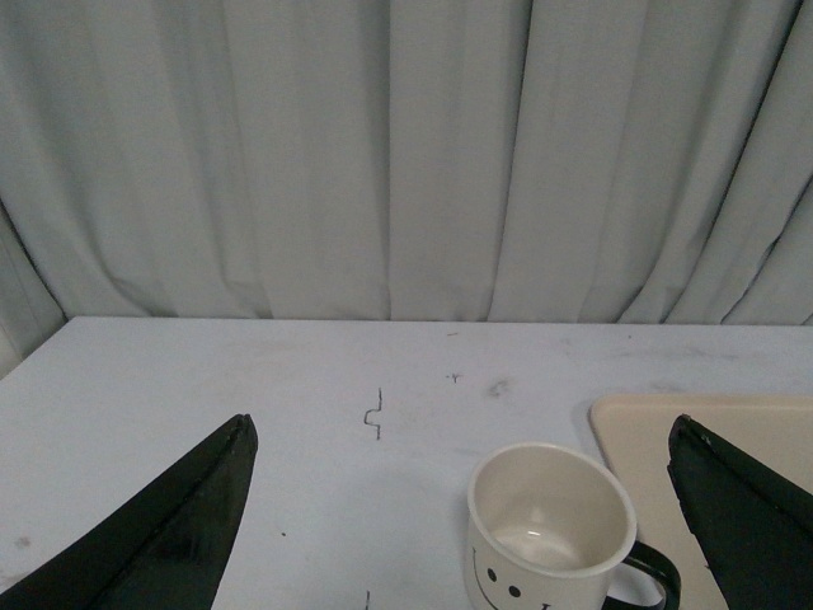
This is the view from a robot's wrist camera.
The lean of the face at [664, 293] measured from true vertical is 13°.
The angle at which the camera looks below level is 30°.
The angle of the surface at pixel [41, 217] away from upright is 8°.
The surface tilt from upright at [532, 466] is 0°.
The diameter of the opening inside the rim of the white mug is 8.7 cm.
